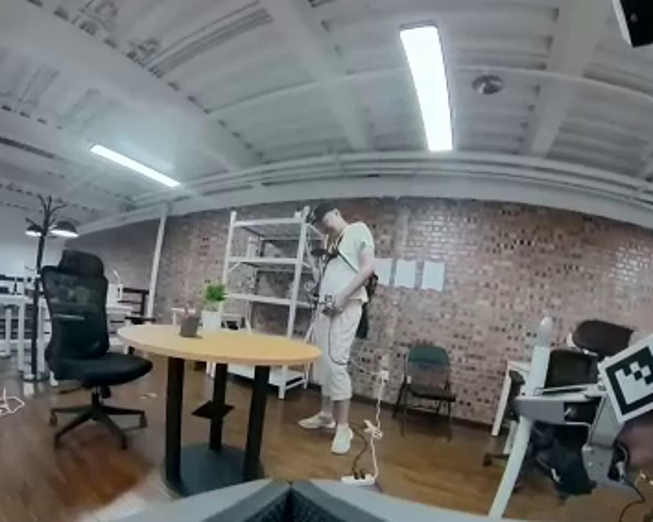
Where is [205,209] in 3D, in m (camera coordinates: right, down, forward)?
(-2.841, -1.327, 6.440)

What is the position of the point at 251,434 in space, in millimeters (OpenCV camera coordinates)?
(-504, 1173, 1605)

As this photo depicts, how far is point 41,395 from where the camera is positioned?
79.19 inches

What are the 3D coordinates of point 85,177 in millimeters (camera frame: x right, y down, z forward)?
(-5873, -2452, 5681)

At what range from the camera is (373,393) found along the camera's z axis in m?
4.157

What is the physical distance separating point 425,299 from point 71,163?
797.1cm

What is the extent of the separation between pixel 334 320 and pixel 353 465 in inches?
57.32

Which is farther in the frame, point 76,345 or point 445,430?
point 445,430

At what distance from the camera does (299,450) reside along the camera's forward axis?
2.236 m

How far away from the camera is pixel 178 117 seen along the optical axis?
380.2cm

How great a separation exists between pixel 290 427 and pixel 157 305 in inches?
216.68

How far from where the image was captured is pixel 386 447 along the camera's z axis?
2626 millimetres

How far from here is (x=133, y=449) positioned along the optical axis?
164.2 cm

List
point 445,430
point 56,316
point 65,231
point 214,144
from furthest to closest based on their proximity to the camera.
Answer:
1. point 65,231
2. point 214,144
3. point 445,430
4. point 56,316

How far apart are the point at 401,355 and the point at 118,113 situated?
20.656 feet

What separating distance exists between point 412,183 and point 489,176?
122.9 centimetres

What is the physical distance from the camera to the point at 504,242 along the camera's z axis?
13.413 feet

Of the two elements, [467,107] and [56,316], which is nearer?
[56,316]

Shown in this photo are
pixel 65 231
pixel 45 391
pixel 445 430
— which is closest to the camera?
pixel 45 391

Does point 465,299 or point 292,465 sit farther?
point 465,299

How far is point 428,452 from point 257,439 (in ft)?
7.039

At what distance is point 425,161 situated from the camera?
4208mm

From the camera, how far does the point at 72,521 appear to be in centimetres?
71.8
